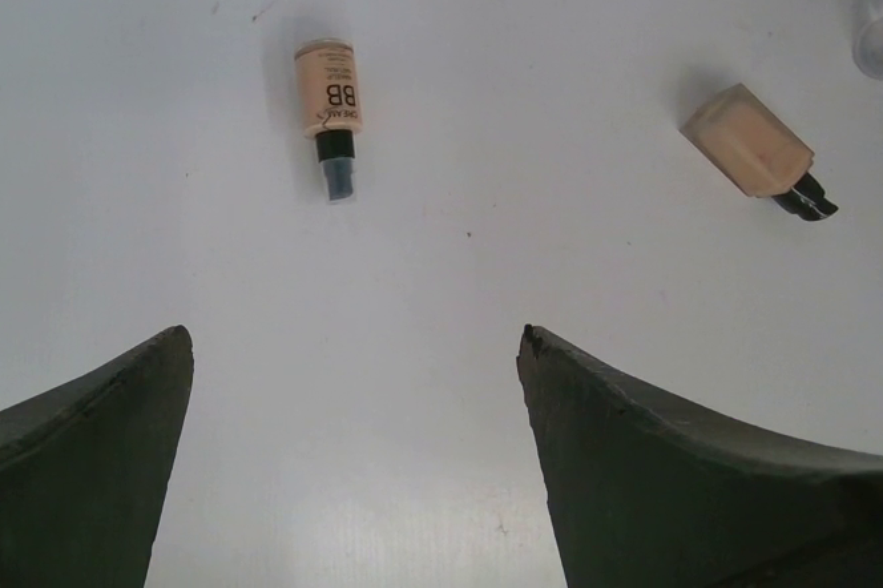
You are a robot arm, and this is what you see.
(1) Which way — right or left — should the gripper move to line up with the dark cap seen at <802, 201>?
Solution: right
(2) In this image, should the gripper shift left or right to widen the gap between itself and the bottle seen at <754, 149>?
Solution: left
